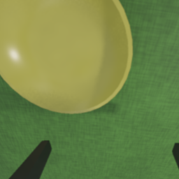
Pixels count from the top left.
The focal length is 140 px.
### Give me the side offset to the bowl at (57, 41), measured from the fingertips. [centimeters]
4.8 centimeters left

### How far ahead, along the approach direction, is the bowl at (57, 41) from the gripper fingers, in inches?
Roughly 1.9 inches

